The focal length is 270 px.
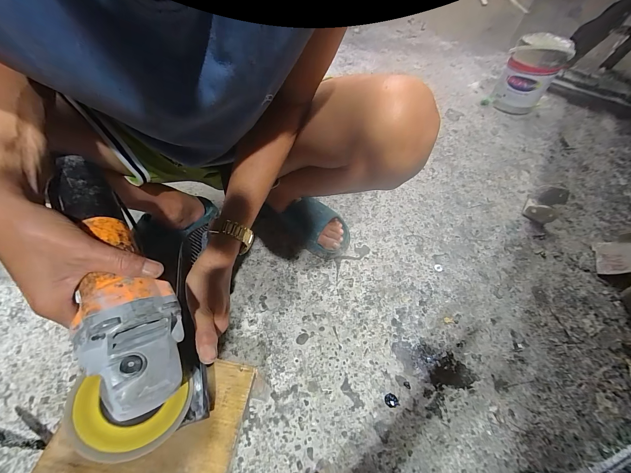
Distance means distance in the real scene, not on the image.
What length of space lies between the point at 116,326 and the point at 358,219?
582 millimetres

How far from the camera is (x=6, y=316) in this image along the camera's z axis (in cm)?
51.0

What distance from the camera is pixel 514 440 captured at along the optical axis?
16.97 inches

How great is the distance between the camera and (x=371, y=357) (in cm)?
50.1

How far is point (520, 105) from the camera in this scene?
3.794ft

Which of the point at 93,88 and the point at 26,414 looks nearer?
the point at 93,88

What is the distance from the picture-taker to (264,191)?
0.345 metres

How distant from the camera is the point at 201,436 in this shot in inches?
10.58

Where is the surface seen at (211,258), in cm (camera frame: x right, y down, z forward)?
(-12.4, 2.7, 31.8)

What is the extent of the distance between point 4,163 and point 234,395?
0.970 ft

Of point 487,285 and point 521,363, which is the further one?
point 487,285

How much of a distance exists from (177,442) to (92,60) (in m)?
0.346

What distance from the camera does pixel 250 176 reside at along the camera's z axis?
337 mm

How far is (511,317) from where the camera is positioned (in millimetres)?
574

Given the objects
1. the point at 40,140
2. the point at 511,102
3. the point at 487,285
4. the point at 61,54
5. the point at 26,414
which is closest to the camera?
the point at 61,54

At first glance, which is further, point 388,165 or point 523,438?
point 523,438

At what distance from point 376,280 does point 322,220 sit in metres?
0.182

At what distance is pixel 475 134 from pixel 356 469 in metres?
1.129

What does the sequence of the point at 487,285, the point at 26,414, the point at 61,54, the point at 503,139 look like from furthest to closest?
the point at 503,139 → the point at 487,285 → the point at 26,414 → the point at 61,54

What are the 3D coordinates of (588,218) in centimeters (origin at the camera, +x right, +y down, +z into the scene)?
(86.7, -5.7, 85.2)

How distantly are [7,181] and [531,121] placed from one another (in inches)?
61.77

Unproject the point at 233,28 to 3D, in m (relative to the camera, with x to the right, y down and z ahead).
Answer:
(-0.061, -0.155, 0.199)

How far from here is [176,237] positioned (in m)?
0.561
